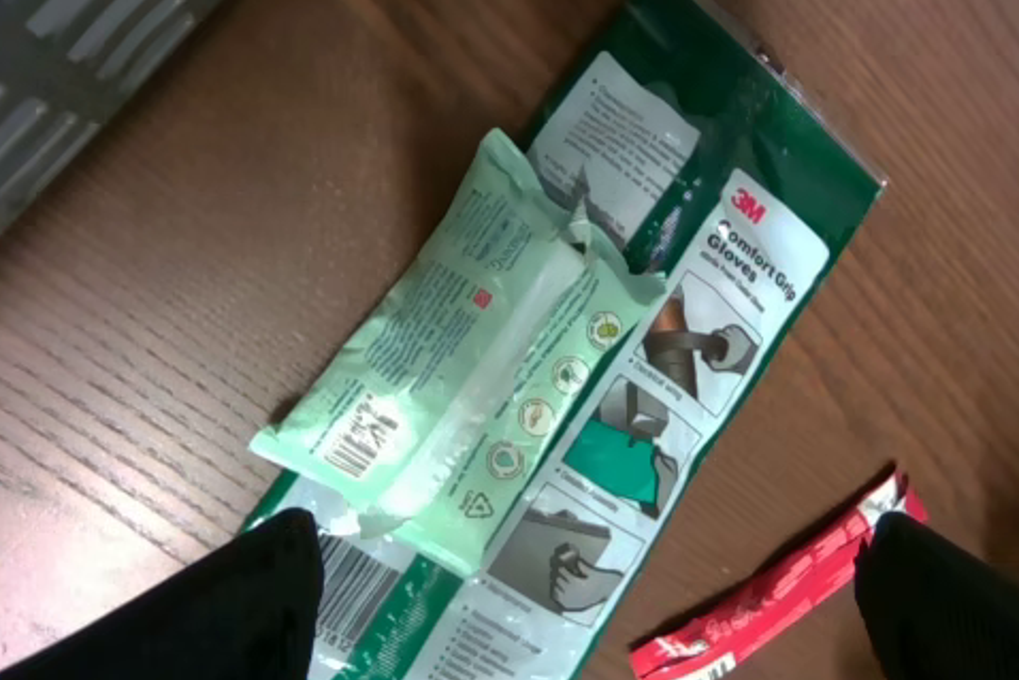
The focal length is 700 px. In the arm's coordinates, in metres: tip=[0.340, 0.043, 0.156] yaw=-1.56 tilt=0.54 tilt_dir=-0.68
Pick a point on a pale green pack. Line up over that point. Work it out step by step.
Pale green pack: pixel (423, 421)
Where the gripper would land: (434, 392)
Gap right in the image ≈ -0.003 m
Gap up in the image ≈ -0.009 m
Image right, in the arm's axes = (cos(yaw), sin(yaw)) = (cos(-1.56), sin(-1.56)) = (0.011, -1.000)
Image up, in the arm's axes = (-sin(yaw), cos(yaw)) = (1.000, 0.011)
Move = gap right × image right + gap up × image up = -0.003 × (0.011, -1.000) + (-0.009) × (1.000, 0.011) = (-0.009, 0.003) m
Target = tip + move = (0.340, 0.043) + (-0.009, 0.003) = (0.331, 0.046) m
Length of the move = √((-0.009)² + 0.003²) = 0.009 m
Already lined up (within 0.02 m)? 0.009 < 0.02, so yes
